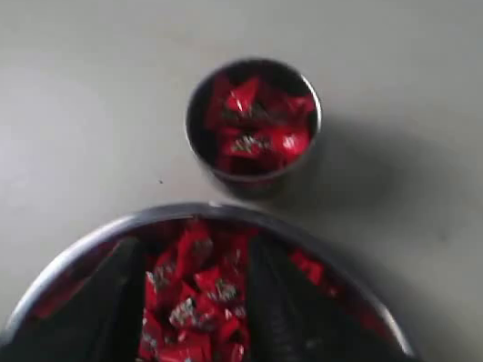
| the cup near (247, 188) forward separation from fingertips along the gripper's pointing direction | 10cm |
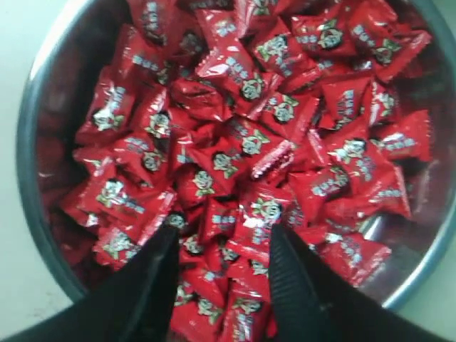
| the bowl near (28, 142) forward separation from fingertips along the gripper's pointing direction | 6cm |
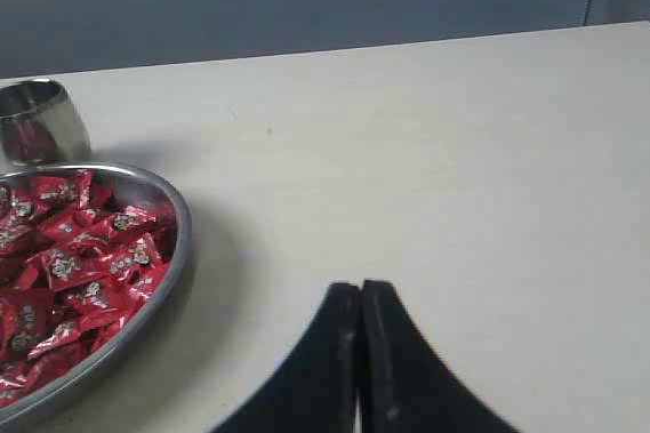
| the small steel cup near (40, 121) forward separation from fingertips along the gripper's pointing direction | 32cm |
